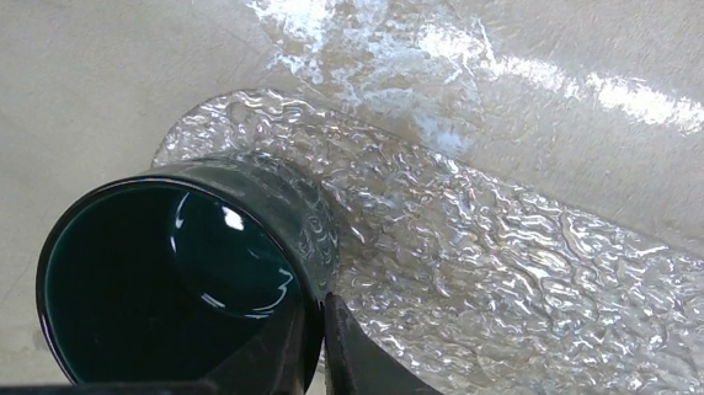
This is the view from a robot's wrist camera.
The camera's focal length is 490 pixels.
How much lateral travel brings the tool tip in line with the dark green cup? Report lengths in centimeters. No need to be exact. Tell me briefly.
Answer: About 6 cm to the left, I think.
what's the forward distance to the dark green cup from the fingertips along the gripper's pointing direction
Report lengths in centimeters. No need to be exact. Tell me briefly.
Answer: About 4 cm along the axis.
